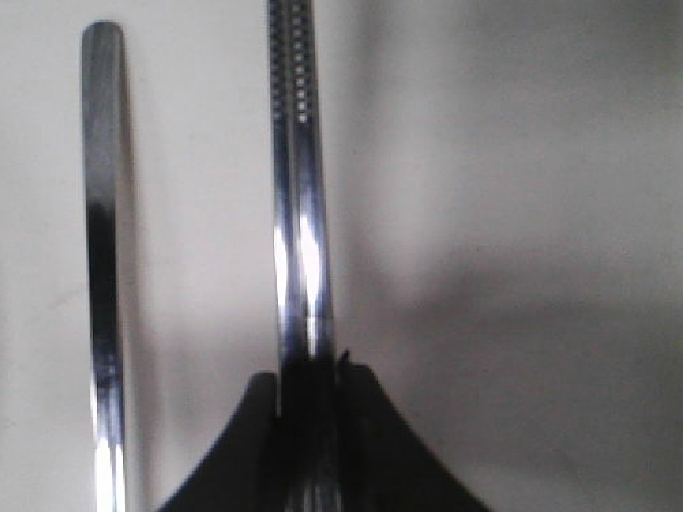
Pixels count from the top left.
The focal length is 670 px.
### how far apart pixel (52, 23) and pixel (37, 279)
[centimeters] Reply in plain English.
Straight line: 6.0 cm.

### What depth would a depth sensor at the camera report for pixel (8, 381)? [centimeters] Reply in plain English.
Depth: 15.7 cm.

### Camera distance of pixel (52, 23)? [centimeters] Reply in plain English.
Depth: 15.3 cm.

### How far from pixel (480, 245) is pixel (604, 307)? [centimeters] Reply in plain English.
It's about 2.6 cm.

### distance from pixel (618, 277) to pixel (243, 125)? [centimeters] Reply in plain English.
8.2 cm

